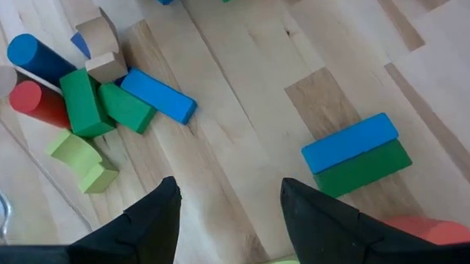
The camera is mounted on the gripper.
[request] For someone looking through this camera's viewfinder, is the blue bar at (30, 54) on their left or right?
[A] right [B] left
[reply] B
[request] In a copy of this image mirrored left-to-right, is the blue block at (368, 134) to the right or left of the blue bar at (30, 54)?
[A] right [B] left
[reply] B
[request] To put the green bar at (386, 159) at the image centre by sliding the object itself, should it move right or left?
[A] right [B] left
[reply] B
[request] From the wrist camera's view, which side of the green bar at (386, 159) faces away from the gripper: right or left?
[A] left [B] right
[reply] B
